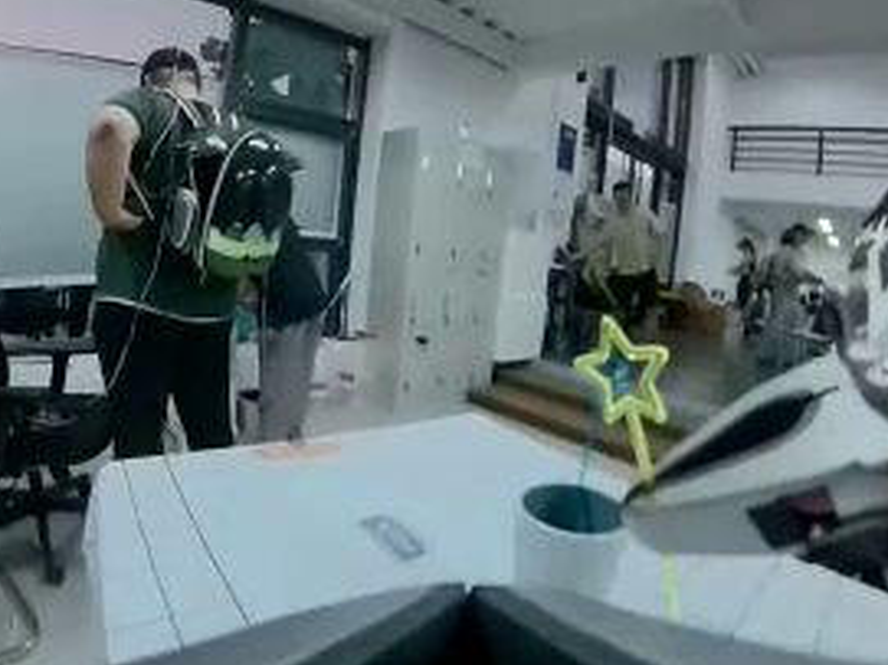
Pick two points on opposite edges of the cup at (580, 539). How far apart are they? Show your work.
True span: about 7.2 cm
Edge pixels: (515, 529), (625, 546)
Apparent span = sqrt((625 - 515)^2 + (546 - 529)^2) = 111 px
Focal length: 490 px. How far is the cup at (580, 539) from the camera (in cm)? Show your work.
Depth = focal length * true span / apparent span = 490 * 7.2 / 111 = 31.8 cm
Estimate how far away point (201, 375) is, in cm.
144.1
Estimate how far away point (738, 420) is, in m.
0.20
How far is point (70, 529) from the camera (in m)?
1.48
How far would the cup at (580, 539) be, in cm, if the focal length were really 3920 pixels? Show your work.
Depth = focal length * true span / apparent span = 3920 * 7.2 / 111 = 254.3 cm
